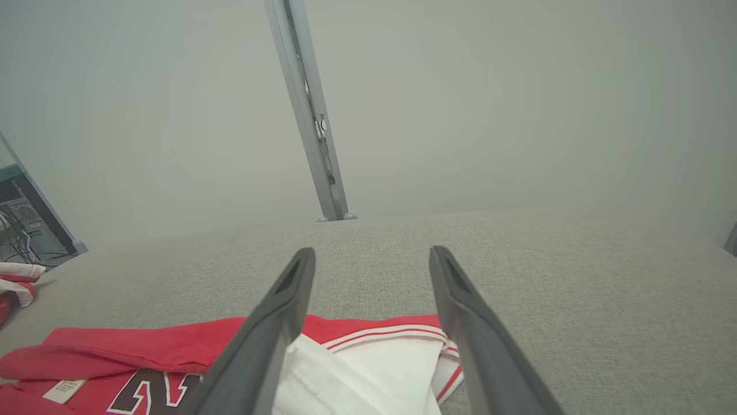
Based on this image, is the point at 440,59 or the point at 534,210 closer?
the point at 534,210

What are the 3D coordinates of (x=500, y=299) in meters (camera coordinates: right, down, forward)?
(0.123, 0.084, 0.263)

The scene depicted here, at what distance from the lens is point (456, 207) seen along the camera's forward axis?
0.74 meters

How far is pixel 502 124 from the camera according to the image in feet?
2.06

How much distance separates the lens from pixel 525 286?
0.27 meters

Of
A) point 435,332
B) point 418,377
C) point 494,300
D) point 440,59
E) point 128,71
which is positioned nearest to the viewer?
point 418,377

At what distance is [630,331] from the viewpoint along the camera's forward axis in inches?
8.47

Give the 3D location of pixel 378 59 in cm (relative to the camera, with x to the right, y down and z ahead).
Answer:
(2.3, -31.9, 60.8)

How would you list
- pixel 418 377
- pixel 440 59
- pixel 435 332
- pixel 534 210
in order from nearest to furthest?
pixel 418 377, pixel 435 332, pixel 534 210, pixel 440 59

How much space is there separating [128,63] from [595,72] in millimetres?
1059

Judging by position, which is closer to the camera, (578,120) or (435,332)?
(435,332)

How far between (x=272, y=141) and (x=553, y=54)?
2.132 ft

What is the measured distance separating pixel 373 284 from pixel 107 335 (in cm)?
26.7

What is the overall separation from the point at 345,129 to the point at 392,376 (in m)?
0.60

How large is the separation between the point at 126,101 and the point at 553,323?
3.298 ft

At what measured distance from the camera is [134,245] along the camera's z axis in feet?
1.76

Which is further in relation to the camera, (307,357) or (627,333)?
(627,333)

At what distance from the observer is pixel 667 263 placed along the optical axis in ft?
0.91

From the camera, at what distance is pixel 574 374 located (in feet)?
0.64

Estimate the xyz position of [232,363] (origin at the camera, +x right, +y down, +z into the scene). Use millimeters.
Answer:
(-30, 34, 62)

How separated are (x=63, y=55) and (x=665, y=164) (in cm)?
148.9

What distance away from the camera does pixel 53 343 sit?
0.854ft

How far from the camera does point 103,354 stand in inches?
9.50
